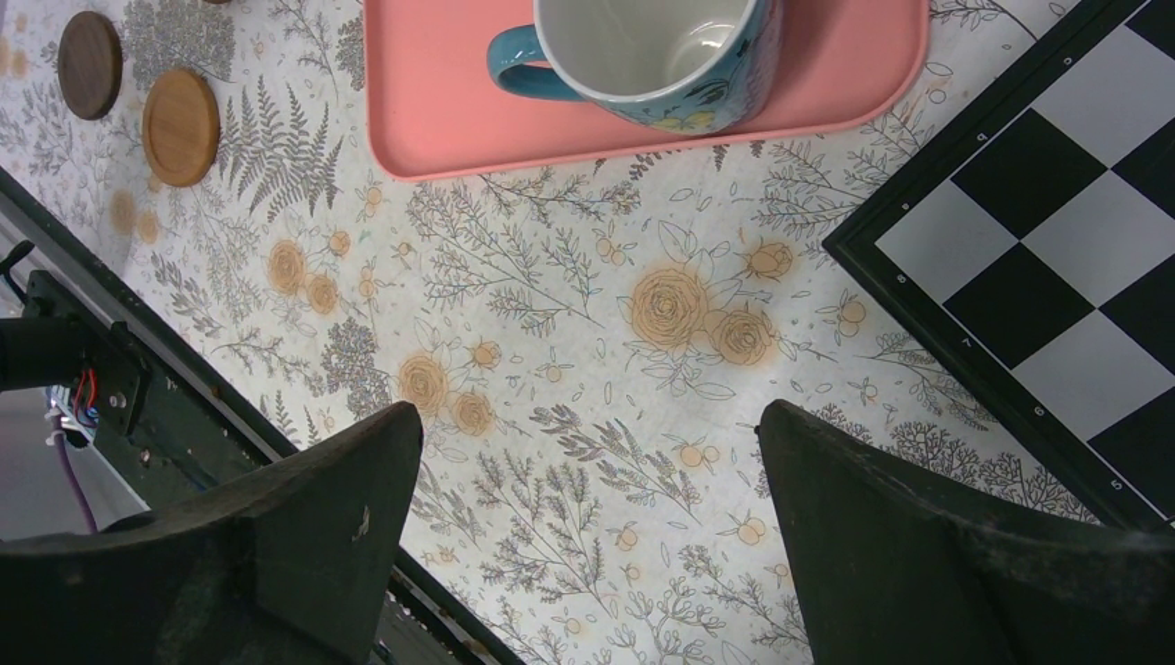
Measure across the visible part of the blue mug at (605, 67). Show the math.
Real size ≈ 11.3 cm
Opposite edges: (489, 67), (776, 67)
Apparent size = 776 - 489 = 287 px
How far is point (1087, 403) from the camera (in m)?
0.221
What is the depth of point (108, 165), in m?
0.523
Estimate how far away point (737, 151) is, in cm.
29.0
